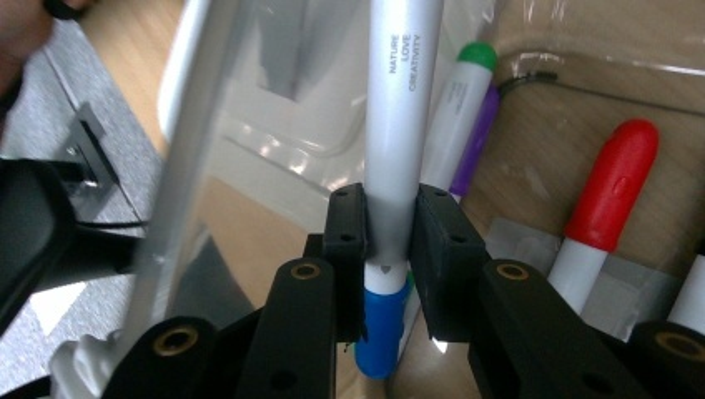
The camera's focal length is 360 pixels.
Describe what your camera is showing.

Two black gripper fingers hold a white marker with a blue cap, with other white markers with coloured caps and clear plastic around it on a wood-look surface.

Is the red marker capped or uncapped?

It is capped.

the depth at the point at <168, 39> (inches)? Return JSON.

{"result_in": 9.3}

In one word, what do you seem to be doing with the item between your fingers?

Grasping

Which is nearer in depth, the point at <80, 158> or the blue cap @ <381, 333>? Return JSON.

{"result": "blue cap @ <381, 333>"}

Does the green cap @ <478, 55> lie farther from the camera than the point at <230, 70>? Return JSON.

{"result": false}

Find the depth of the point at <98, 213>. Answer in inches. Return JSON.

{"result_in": 47.5}

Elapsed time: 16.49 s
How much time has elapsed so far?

16.49 seconds have elapsed.

